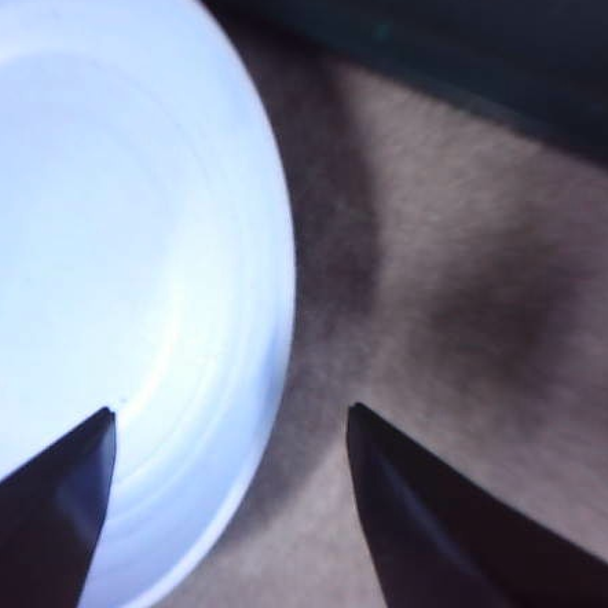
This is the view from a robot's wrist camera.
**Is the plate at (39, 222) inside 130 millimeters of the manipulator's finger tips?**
Yes

